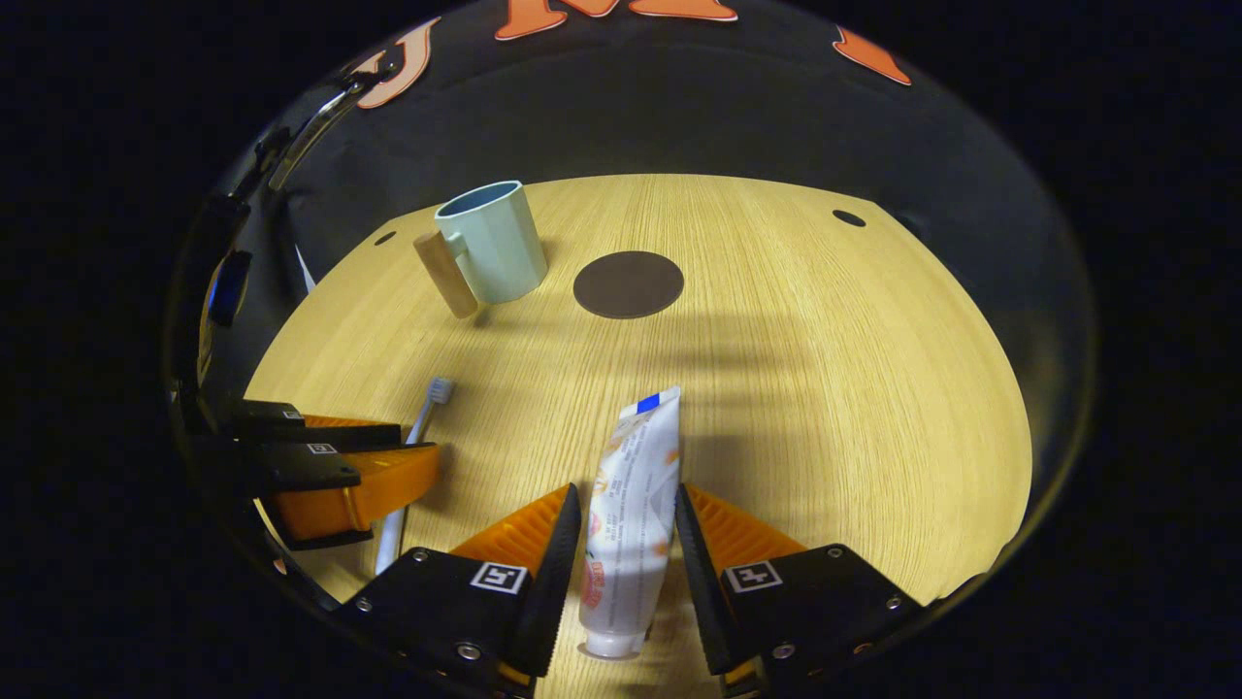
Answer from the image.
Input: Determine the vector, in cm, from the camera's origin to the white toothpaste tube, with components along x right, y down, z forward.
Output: [0.7, 5.5, 13.5]
